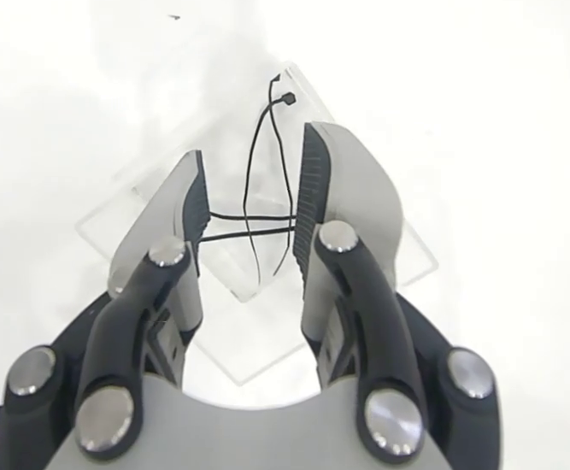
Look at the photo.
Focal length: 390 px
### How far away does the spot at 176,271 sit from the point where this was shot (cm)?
In camera coordinates, the spot at 176,271 has a depth of 8.4 centimetres.

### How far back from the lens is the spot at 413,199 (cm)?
The spot at 413,199 appears at a camera distance of 17.9 centimetres.

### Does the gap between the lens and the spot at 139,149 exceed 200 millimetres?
No

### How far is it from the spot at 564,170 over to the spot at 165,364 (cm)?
The actual distance between the spot at 564,170 and the spot at 165,364 is close to 18.5 centimetres.

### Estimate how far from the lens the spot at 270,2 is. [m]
The depth of the spot at 270,2 is 0.129 metres.

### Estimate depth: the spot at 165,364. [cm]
The camera is separated from the spot at 165,364 by 8.2 centimetres.

